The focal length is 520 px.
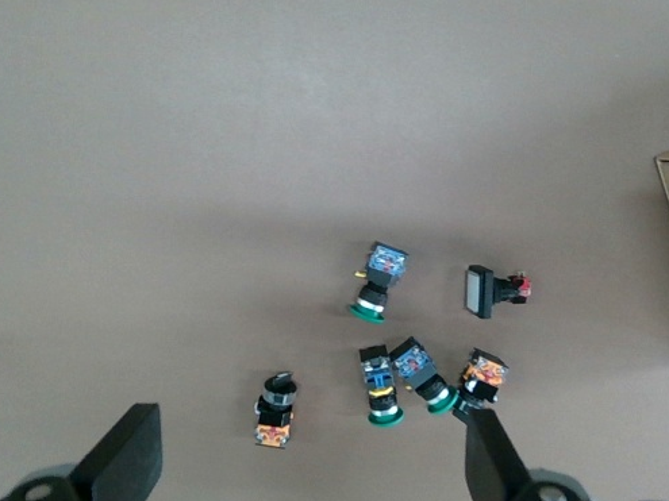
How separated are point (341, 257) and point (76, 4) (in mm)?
357

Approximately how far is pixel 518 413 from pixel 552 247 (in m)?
0.191

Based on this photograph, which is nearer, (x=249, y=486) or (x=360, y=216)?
(x=360, y=216)

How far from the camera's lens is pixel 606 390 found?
22.80 inches

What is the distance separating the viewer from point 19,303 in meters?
0.555

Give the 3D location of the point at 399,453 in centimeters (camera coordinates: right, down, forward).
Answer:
(7.3, 22.7, 59.1)

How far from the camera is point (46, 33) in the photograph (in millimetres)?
505

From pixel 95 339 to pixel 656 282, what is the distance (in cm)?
60.6

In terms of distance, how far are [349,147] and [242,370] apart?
263 mm

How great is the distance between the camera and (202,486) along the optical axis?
59.6 cm

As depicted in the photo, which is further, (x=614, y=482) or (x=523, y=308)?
(x=614, y=482)

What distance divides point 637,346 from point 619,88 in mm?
282

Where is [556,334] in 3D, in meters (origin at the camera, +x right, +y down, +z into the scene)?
(0.243, 0.092, 0.566)

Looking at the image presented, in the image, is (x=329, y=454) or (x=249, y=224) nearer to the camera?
(x=249, y=224)

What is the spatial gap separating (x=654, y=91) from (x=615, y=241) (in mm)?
160

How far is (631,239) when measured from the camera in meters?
0.547

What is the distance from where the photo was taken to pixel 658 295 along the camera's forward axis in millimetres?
559

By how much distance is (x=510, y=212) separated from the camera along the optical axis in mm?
541

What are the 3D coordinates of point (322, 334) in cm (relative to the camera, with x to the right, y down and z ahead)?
(-1.2, 8.9, 56.4)

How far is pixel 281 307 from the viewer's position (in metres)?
0.558

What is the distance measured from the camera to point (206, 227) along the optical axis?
0.542 m
